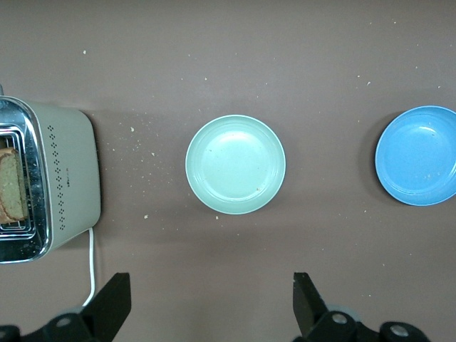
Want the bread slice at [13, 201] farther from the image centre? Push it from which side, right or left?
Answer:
right
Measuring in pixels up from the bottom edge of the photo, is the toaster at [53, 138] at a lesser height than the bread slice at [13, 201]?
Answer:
no
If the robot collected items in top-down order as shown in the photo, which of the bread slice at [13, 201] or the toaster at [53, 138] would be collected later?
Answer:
the bread slice
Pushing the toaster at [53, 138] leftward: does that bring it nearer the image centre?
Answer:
no
